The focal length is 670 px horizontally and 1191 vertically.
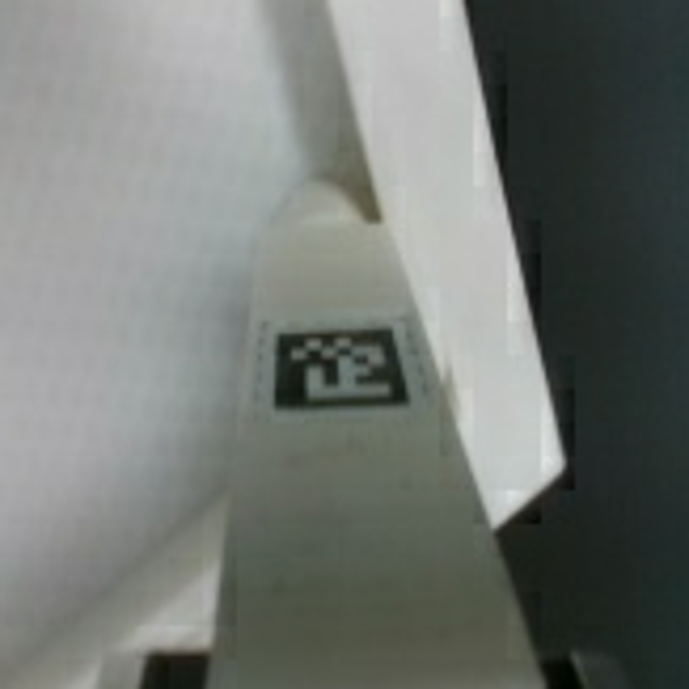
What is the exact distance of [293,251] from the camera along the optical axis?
13.9cm

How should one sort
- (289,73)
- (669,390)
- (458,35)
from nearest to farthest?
(458,35) < (289,73) < (669,390)

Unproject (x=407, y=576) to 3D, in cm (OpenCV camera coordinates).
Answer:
(0.7, 1.4, 7.0)

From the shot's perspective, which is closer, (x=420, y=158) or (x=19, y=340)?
(x=420, y=158)

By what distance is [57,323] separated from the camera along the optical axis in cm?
18.4

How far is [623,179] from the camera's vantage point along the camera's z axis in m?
0.191

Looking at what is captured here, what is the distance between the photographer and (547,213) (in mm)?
191

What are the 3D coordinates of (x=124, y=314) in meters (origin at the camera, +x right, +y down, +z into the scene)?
(-0.062, -0.005, 0.185)

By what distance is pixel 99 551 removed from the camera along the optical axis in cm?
19.6

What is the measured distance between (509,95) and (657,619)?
0.350 feet

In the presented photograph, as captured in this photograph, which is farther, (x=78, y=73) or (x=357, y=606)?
(x=78, y=73)

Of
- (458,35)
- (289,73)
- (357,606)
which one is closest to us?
(357,606)

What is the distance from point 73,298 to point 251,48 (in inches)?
2.49

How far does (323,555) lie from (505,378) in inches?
4.19

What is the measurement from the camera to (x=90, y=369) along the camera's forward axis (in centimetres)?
18.7

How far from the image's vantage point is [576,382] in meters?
0.200

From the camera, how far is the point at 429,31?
0.503 ft

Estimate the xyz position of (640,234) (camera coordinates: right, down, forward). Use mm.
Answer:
(84, -17, 194)

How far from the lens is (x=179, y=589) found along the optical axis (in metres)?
0.178

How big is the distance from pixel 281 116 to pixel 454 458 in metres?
0.108

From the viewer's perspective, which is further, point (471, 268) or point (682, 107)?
point (682, 107)

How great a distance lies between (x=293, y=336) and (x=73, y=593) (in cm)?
12.2

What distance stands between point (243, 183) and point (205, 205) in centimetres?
1.1
